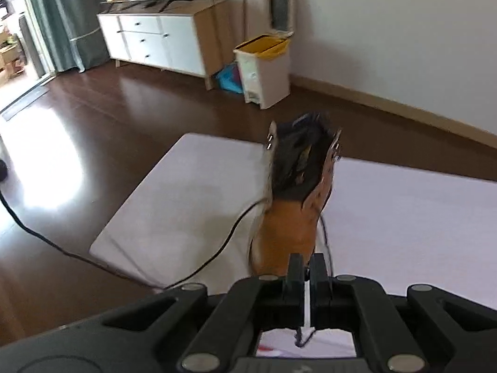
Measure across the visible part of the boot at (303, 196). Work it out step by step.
Actual span ≈ 9.8 cm
Edges: (266, 190), (327, 200)
Span in the image = √((327 − 266)² + (200 − 190)²) = 62 px
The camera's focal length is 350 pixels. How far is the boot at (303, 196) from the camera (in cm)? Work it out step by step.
Distance = focal length × actual span / span in the image = 350 × 9.8 / 62 = 55.3 cm
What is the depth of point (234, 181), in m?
0.722
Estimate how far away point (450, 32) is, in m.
1.473
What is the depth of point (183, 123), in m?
2.076
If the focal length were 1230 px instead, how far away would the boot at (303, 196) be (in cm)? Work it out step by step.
Distance = focal length × actual span / span in the image = 1230 × 9.8 / 62 = 194.4 cm
